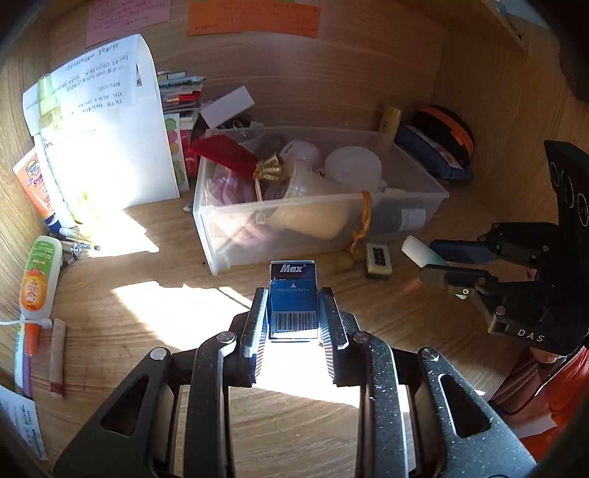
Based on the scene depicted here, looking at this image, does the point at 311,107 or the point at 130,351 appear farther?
the point at 311,107

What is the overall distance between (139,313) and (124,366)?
0.053 metres

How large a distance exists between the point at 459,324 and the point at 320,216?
187mm

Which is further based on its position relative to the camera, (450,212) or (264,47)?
(450,212)

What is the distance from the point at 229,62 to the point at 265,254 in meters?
0.300

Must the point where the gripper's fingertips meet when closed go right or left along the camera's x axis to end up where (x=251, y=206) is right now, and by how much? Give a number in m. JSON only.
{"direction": "left", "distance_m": 0.030}

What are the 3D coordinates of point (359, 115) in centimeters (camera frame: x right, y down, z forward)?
(13.4, -25.4, 40.4)

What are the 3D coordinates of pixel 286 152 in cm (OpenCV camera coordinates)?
(-0.9, -9.9, 24.9)

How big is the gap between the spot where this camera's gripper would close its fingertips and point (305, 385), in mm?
74

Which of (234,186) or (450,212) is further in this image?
(450,212)

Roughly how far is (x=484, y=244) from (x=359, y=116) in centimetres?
37.6

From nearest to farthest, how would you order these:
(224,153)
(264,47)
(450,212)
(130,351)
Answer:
(130,351)
(224,153)
(264,47)
(450,212)

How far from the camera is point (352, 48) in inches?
11.34

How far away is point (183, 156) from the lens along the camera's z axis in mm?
250

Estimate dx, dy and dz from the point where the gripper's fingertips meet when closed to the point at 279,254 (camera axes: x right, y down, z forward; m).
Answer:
(-0.013, -0.019, 0.082)

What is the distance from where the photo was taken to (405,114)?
423 millimetres

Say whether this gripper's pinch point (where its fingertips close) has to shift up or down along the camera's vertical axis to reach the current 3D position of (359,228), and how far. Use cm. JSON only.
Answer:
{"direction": "up", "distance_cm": 4.4}

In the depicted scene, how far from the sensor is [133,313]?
156mm

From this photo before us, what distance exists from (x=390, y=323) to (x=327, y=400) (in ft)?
0.290

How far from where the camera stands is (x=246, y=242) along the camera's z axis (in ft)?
0.608

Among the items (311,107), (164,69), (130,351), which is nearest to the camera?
(130,351)

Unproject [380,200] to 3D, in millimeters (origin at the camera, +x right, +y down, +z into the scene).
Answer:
(73, -33, 182)

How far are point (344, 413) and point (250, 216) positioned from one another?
16.3 centimetres

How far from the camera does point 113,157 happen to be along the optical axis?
188 mm

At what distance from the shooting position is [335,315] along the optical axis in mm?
98

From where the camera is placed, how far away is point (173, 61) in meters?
0.224

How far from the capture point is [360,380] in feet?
0.217
